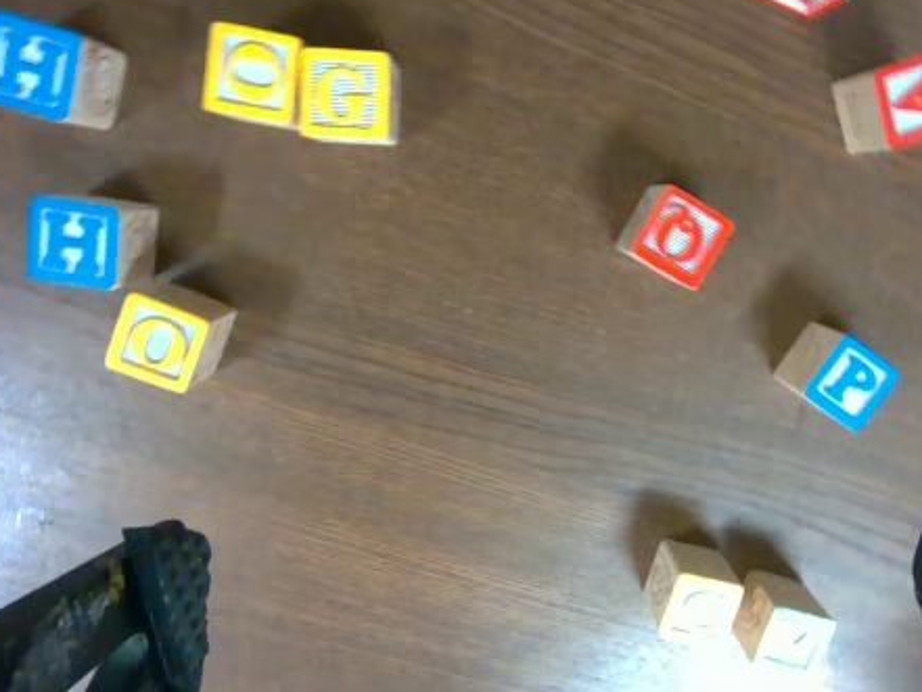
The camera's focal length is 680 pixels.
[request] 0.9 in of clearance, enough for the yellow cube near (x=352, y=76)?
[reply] No
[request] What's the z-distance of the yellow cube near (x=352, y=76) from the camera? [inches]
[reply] 9
